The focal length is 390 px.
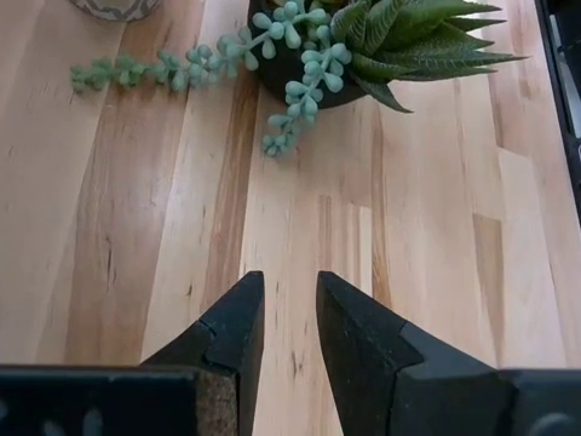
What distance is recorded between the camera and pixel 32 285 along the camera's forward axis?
6.53 inches

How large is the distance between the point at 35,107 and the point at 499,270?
32.4 cm

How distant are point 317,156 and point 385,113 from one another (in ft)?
0.26

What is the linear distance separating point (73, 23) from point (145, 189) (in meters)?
0.11

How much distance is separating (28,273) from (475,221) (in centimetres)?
29.7

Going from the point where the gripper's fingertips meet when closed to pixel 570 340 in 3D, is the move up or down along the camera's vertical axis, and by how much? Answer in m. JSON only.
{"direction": "down", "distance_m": 0.075}

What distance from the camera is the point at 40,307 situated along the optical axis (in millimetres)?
165

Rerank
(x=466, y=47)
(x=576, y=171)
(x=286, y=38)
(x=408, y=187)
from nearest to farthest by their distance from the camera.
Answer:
1. (x=466, y=47)
2. (x=286, y=38)
3. (x=408, y=187)
4. (x=576, y=171)

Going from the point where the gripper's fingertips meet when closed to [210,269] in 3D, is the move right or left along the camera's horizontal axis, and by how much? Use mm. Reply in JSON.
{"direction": "left", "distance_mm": 44}

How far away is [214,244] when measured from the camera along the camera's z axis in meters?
0.21

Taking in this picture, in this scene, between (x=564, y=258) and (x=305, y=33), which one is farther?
(x=564, y=258)

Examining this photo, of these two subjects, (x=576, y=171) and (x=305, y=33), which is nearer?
(x=305, y=33)

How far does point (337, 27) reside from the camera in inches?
7.62

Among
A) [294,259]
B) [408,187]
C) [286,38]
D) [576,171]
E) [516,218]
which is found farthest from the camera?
[576,171]

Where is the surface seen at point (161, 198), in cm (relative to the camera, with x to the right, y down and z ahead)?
(-6.9, -1.1, 20.5)

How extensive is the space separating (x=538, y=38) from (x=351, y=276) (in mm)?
384

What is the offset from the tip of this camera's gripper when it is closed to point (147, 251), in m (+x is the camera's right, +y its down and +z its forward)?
(-0.074, -0.003, 0.084)

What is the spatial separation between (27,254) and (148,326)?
6.4 cm

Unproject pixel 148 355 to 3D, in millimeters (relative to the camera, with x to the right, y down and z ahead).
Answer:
(-67, 65, 179)

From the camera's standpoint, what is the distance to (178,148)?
0.22m

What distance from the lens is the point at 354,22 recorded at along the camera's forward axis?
7.48 inches

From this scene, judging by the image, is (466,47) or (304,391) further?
(304,391)

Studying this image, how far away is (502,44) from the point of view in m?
0.41

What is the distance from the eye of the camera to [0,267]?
0.16 meters

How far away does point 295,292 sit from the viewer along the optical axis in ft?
0.74

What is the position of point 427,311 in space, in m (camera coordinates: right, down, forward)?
(0.089, 0.062, 0.264)

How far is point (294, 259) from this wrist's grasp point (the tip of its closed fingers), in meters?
0.12
